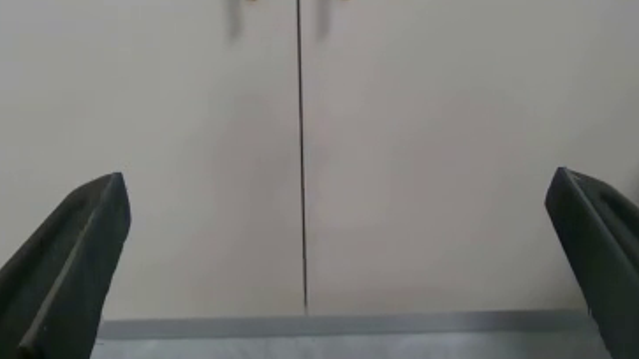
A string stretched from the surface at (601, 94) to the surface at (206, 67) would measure 40.9cm.
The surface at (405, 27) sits 56.0cm from the camera.
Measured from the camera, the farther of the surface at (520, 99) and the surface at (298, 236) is the surface at (298, 236).
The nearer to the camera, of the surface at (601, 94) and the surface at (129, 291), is the surface at (601, 94).
